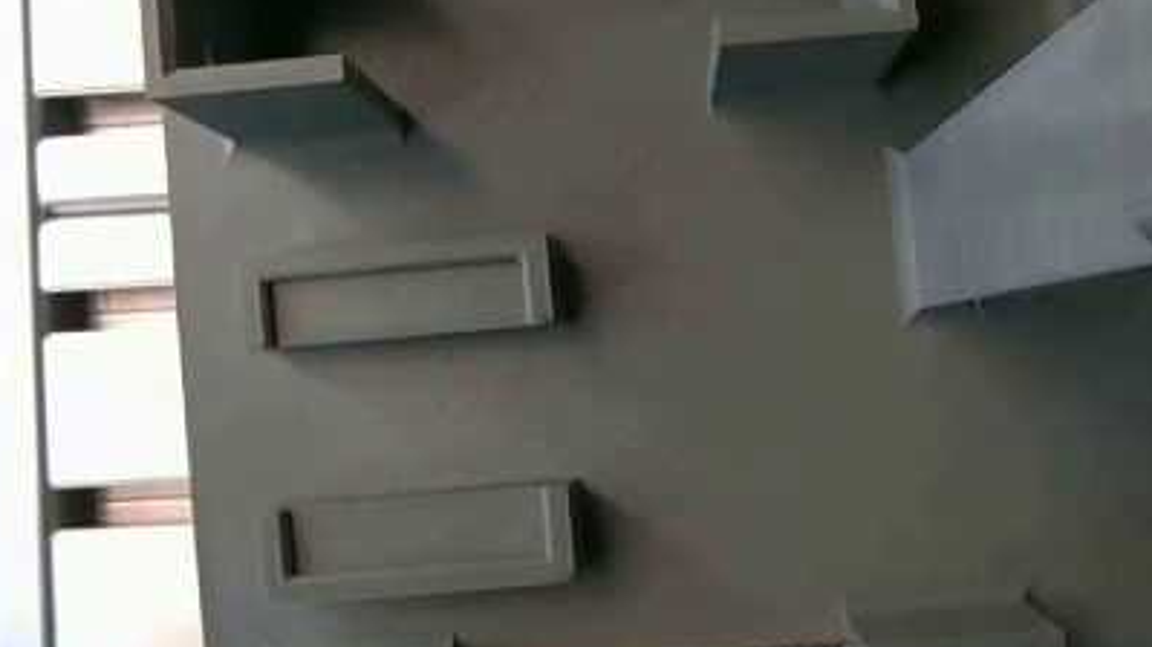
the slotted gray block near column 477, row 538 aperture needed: 1.8 cm
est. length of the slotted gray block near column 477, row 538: 5.6 cm
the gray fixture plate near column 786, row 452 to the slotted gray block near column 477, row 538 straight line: 6.1 cm
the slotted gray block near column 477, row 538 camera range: 21.2 cm
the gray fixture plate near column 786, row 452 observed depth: 22.1 cm
